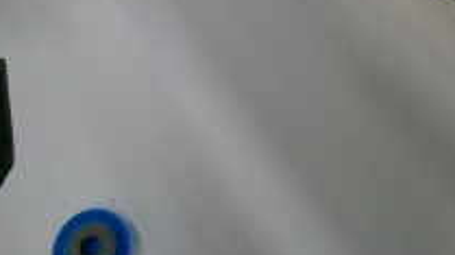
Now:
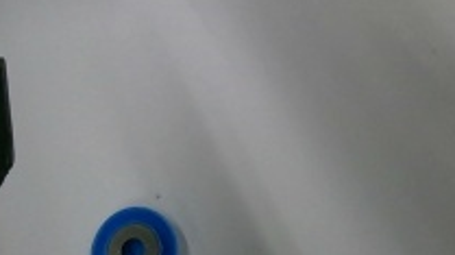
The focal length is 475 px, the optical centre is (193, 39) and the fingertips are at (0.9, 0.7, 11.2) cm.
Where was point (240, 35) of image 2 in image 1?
[184, 54]
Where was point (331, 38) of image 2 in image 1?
[264, 49]
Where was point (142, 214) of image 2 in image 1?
[100, 214]
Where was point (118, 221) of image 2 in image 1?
[77, 222]
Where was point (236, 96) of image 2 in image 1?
[182, 107]
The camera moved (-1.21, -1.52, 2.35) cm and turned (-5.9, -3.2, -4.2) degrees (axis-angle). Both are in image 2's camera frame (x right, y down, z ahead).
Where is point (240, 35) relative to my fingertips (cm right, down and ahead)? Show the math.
Same point in image 1: (184, 54)
Lens distortion: small
Without the rotation = (184, 54) rotated by (5.9, 3.2, 4.2) degrees = (211, 5)
Shift in y = 5 - 35 = -30 px
Pixels from centre = 5 - 39 = -34 px
Depth = (focal length * move down - pixels from centre * move ahead) / shift = (475 * (-1.52) - (-34) * 2.35) / (-30) = (-722 - (-79.9)) / (-30) = -642.1 / (-30) = 21.4 cm
Right of the camera = (x - centre x) * depth / focal length = (240 - 193) * 21.4 / 475 = 2.1 cm
Down from the camera = (y - centre y) * depth / focal length = (35 - 39) * 21.4 / 475 = -0.2 cm
Offset = (right, down, depth) - fingertips = (2.1, -0.2, 21.4) - (0.9, 0.7, 11.2) = (1.2, -0.9, 10.2) cm
Between the fingers? no
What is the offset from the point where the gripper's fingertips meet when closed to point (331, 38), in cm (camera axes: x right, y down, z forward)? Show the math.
Same point in image 1: (264, 49)
Lens distortion: small
Without the rotation = (264, 49) rotated by (5.9, 3.2, 4.2) degrees = (292, 6)
Shift in x = 292 - 331 = -39 px
Pixels from centre = 292 - 193 = 99 px
Depth = (focal length * move right - pixels from centre * move ahead) / shift = (475 * (-1.21) - 99 * 2.35) / (-39) = (-574.75 - 232.65) / (-39) = -807.4 / (-39) = 20.7 cm
Right of the camera = (x - centre x) * depth / focal length = (331 - 193) * 20.7 / 475 = 6.0 cm
Down from the camera = (y - centre y) * depth / focal length = (38 - 39) * 20.7 / 475 = 0.0 cm
Offset = (right, down, depth) - fingertips = (6.0, 0.0, 20.7) - (0.9, 0.7, 11.2) = (5.1, -0.7, 9.5) cm
Between the fingers? no
